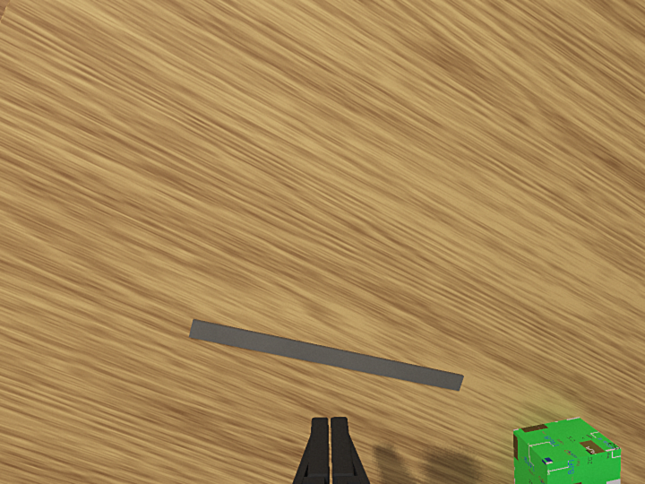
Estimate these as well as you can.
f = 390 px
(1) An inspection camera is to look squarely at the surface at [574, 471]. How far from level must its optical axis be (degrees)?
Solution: 90°
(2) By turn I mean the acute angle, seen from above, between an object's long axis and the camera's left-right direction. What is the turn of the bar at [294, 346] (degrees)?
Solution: 15°
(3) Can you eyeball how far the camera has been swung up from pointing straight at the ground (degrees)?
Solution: 12°
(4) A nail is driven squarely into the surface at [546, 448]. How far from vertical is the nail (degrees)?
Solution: 90°
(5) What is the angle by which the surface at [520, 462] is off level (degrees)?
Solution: 90°
